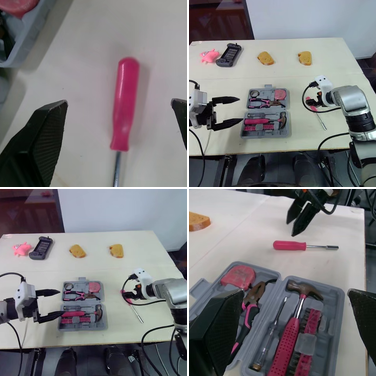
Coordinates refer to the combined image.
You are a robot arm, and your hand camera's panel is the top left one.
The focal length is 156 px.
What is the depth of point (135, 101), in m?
0.147
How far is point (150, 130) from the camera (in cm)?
14.5
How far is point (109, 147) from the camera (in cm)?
15.2
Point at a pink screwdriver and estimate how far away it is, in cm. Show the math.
Location: (125, 104)
Opposite edges: (112, 121), (132, 123)
Size in the image = sqrt((132 - 112)^2 + (123 - 121)^2) = 20 px
Actual size ≈ 1.9 cm
Depth = focal length * actual size / size in the image = 156 * 1.9 / 20 = 14.8 cm
